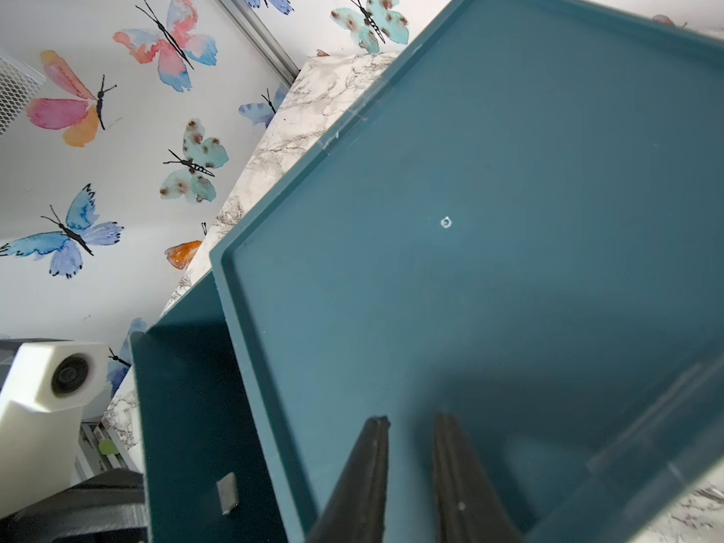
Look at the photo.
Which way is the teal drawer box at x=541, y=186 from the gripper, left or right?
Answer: right
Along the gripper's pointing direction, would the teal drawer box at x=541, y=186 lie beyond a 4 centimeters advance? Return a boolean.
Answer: true
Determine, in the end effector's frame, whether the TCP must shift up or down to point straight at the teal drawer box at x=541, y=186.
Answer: up
